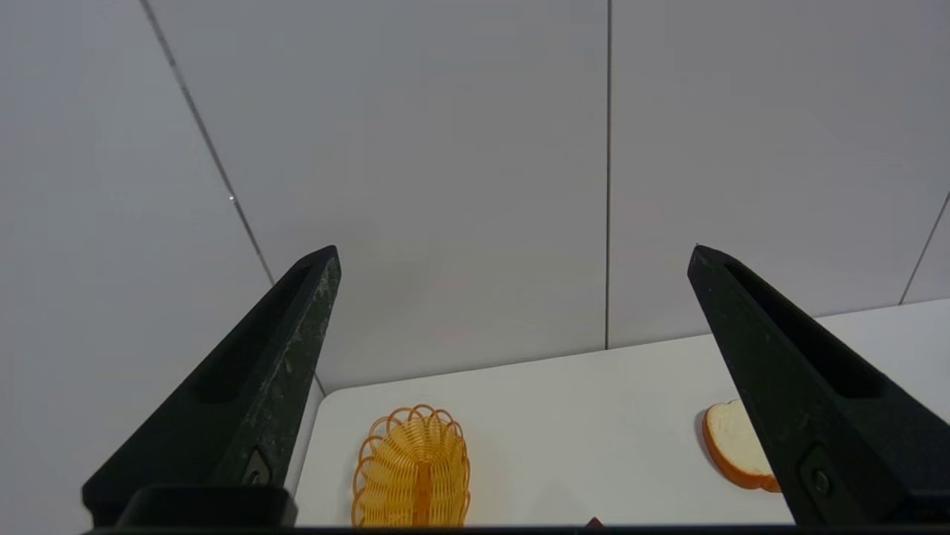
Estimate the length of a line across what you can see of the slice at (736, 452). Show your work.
Physical size: about 8.8 cm
Opposite edges: (715, 404), (752, 488)
Apparent size = sqrt((752 - 715)^2 + (488 - 404)^2) = 92 px
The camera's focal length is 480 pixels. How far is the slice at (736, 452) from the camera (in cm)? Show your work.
Distance from the camera = focal length * physical size / apparent size = 480 * 8.8 / 92 = 45.9 cm
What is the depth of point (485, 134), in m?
0.479
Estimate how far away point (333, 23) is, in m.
0.417
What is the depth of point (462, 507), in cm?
47.9
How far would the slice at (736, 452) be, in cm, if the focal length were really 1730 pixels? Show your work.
Distance from the camera = focal length * physical size / apparent size = 1730 * 8.8 / 92 = 165.5 cm
